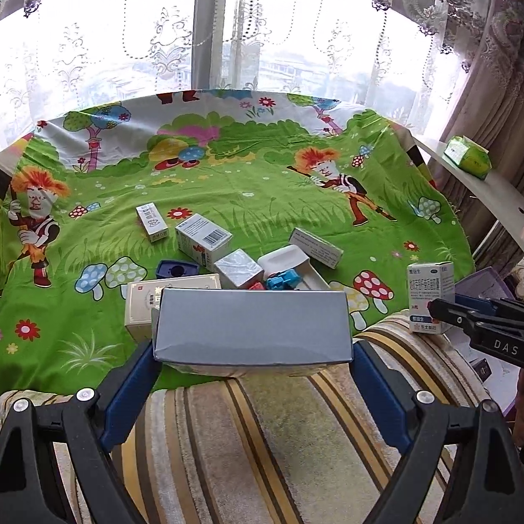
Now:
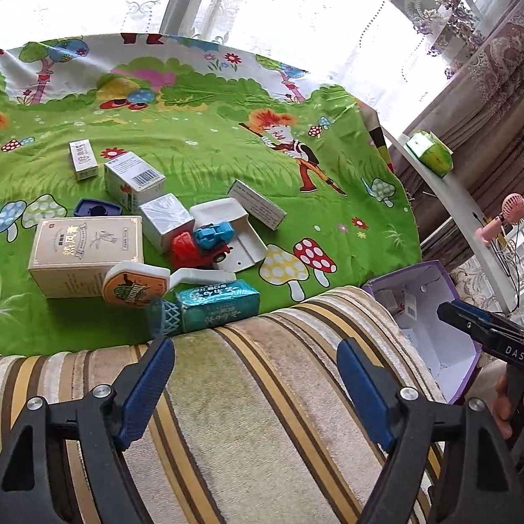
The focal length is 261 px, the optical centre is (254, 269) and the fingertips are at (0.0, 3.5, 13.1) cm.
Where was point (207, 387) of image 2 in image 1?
[286, 407]
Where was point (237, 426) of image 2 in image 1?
[310, 435]
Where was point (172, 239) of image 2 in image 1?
[246, 289]
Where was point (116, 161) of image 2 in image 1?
[185, 224]
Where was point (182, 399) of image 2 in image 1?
[267, 418]
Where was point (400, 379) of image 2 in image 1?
[448, 389]
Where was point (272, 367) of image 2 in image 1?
[337, 388]
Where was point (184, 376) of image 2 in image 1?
[268, 400]
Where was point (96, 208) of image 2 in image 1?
[175, 268]
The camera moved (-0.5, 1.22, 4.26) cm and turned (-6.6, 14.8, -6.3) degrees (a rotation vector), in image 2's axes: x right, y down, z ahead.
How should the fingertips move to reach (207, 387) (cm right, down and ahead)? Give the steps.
In image 1: (286, 407)
Lens distortion: too large to triangulate
Depth by eye ≈ 13.7 cm
Right of the camera ≈ -2.7 cm
Down from the camera ≈ 6.8 cm
From the fingertips = (right, down, depth) - fingertips = (-2.7, 6.8, 13.7) - (0.0, 3.5, 13.1) = (-2.7, 3.3, 0.6) cm
Between the fingers? no
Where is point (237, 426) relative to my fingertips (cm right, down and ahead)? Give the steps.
In image 1: (310, 435)
Lens distortion: too large to triangulate
Depth by eye ≈ 12.0 cm
Right of the camera ≈ -0.9 cm
Down from the camera ≈ 8.4 cm
From the fingertips = (right, down, depth) - fingertips = (-0.9, 8.4, 12.0) - (0.0, 3.5, 13.1) = (-0.9, 4.9, -1.1) cm
Between the fingers? no
